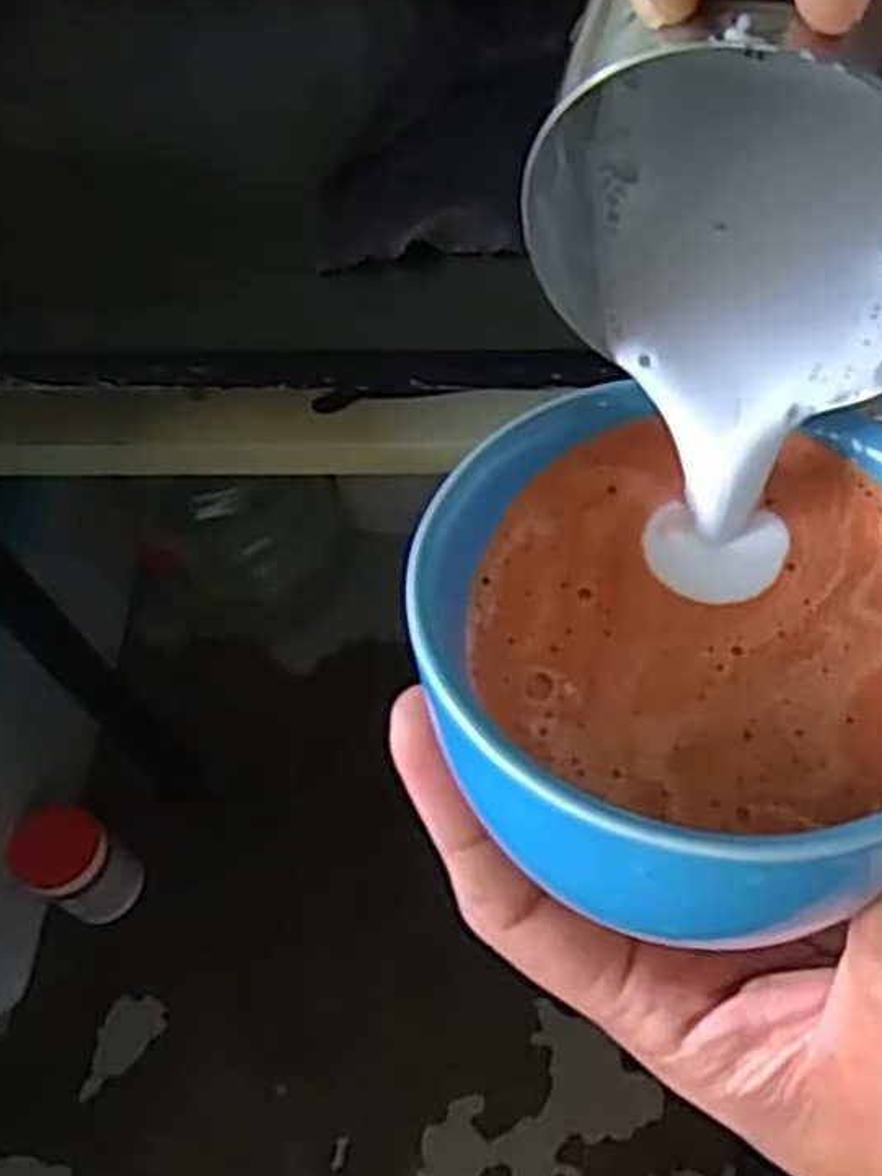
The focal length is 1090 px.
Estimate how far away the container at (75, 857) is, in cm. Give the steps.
Endpoints: (22, 818), (128, 914)
Actual span ≈ 16.8 cm
Span in the image = sqrt((128 - 22)^2 + (914 - 818)^2) = 143 px
Distance = focal length * actual span / span in the image = 1090 * 16.8 / 143 = 128.1 cm
